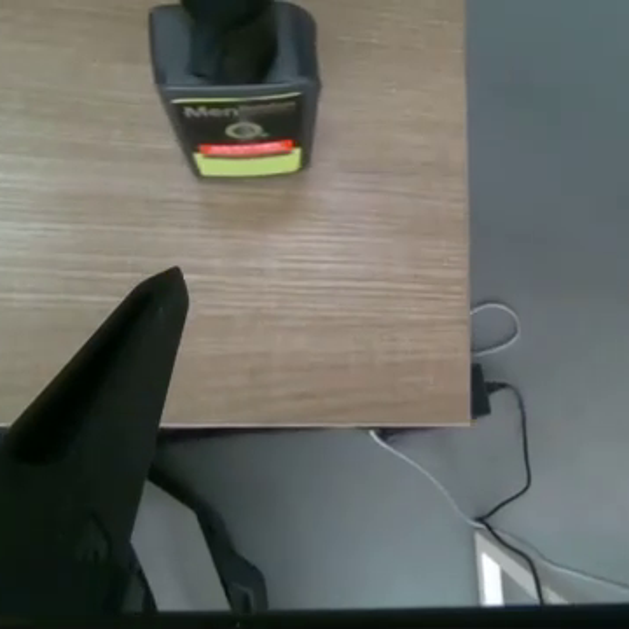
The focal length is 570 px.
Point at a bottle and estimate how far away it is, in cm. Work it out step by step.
Pixel: (235, 55)
Edges: (158, 90), (319, 84)
Size in the image = sqrt((319 - 158)^2 + (90 - 84)^2) = 161 px
True size: about 6.3 cm
Distance from the camera = focal length * true size / size in the image = 570 * 6.3 / 161 = 22.3 cm
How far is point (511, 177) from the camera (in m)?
1.234
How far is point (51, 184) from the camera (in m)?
0.312
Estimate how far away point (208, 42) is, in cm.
21.5
